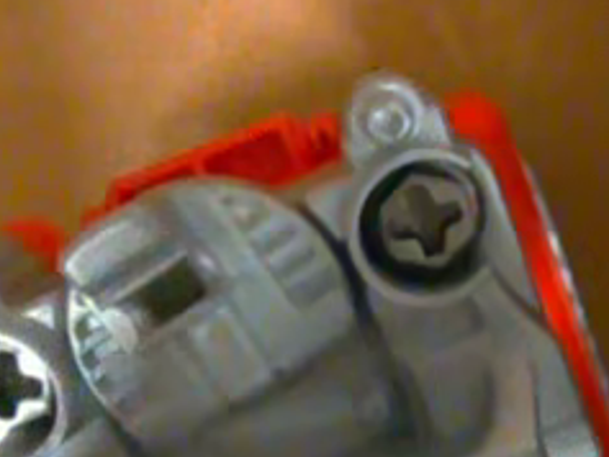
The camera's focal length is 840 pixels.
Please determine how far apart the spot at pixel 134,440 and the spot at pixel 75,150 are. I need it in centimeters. About 6.5cm.
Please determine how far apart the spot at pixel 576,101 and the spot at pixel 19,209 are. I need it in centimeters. About 8.8cm.
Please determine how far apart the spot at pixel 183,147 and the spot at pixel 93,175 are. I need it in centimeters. About 1.5cm.
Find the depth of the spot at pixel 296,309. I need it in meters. About 0.078m.
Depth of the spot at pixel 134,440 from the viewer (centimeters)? About 8.0cm.
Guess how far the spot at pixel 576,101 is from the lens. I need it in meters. About 0.125m.
